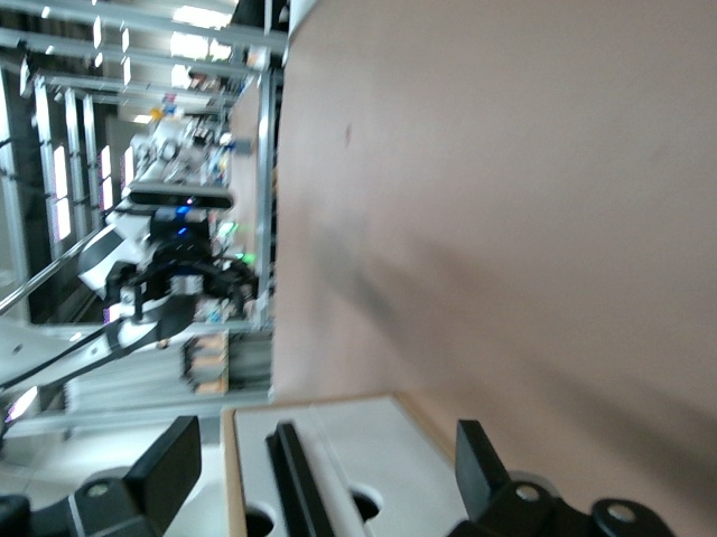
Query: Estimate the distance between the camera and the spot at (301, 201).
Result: The spot at (301, 201) sits about 39.2 inches away.
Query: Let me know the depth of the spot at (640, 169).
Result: 8.9 inches or so.
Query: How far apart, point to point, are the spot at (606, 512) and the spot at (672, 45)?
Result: Best guess: 8.8 inches.
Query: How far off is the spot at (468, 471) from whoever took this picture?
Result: I'd estimate 5.1 inches.
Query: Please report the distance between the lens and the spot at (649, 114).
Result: Somewhere near 8.7 inches.
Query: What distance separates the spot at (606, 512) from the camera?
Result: It's roughly 3.8 inches from the lens.
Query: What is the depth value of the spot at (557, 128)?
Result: I'd say 11.0 inches.
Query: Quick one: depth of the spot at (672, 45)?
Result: The camera is 8.3 inches from the spot at (672, 45).
